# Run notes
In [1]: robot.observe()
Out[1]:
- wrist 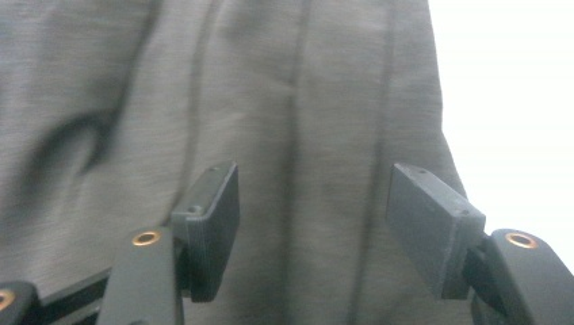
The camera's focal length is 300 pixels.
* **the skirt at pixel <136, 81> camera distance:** 214 millimetres
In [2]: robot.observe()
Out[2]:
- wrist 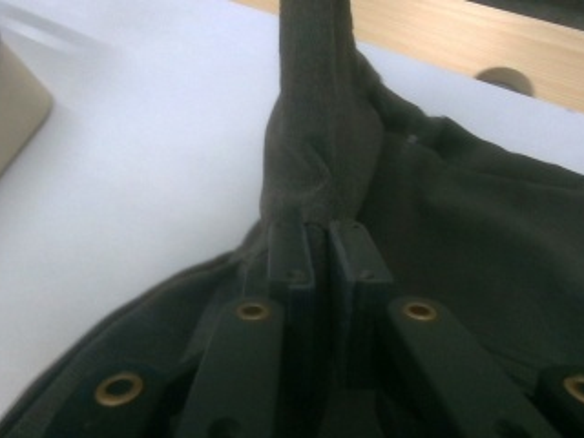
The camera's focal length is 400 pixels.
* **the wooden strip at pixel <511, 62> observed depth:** 353 millimetres
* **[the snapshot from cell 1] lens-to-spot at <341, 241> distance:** 176 millimetres
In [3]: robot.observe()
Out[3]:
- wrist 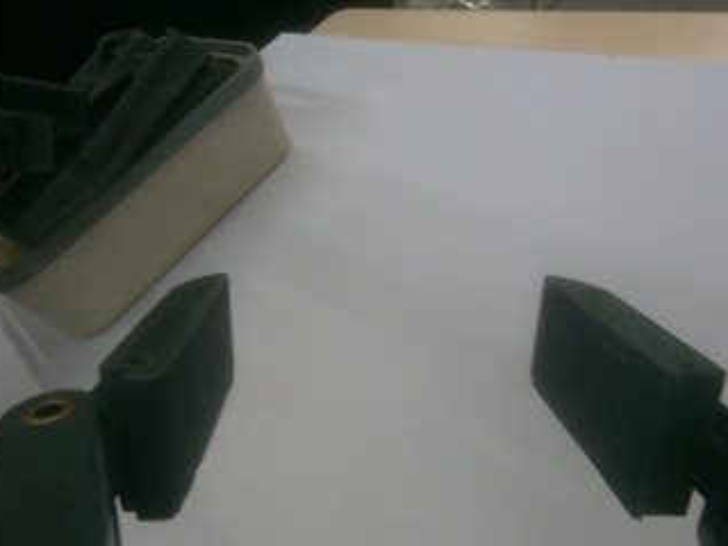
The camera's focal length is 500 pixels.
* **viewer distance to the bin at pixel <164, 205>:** 365 millimetres
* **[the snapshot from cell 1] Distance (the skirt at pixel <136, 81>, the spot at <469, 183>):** 228 millimetres
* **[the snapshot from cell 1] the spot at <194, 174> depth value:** 188 millimetres
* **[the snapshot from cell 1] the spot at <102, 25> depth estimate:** 219 millimetres
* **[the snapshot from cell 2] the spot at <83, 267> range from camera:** 309 millimetres
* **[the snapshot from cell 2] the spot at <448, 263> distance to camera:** 256 millimetres
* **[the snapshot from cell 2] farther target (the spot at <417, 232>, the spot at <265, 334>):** the spot at <417, 232>
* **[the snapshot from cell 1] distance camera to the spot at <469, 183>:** 161 millimetres
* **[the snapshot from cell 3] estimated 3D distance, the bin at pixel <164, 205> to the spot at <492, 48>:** 317 millimetres
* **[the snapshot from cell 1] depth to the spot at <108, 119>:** 211 millimetres
